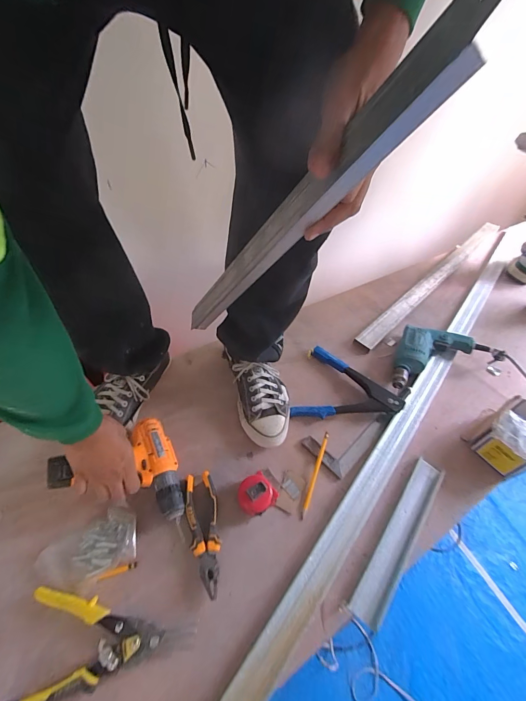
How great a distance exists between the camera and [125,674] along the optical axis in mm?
443

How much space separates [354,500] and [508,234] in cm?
143.0

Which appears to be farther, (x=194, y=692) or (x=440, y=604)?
(x=440, y=604)

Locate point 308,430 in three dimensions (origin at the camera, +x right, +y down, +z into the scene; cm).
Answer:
(9.6, 17.1, 71.5)

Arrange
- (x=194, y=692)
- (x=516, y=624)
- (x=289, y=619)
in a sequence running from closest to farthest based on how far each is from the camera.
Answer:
(x=194, y=692) < (x=289, y=619) < (x=516, y=624)

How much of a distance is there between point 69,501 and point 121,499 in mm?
113

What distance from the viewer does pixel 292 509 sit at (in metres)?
0.611

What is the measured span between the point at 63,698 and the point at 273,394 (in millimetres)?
527

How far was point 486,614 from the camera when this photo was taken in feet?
3.549

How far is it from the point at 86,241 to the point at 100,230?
1.27 inches

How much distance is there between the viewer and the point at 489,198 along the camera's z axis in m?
1.559

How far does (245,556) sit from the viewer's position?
56.0 cm

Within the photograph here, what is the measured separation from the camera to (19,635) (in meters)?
0.470

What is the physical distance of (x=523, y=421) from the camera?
67.8 centimetres

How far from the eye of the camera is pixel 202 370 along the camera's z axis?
79.6 cm

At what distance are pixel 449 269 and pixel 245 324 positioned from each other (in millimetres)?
824

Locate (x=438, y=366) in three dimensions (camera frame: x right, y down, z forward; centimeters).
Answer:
(43.7, 4.0, 83.7)

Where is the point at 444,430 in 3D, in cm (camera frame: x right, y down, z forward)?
(39.6, 17.5, 73.2)

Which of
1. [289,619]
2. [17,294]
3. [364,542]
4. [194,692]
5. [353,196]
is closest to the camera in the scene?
[17,294]

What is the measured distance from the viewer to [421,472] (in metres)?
0.664

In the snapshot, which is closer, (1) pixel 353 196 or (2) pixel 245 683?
(1) pixel 353 196

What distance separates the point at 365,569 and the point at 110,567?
409 millimetres

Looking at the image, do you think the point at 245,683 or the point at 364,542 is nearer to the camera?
the point at 245,683
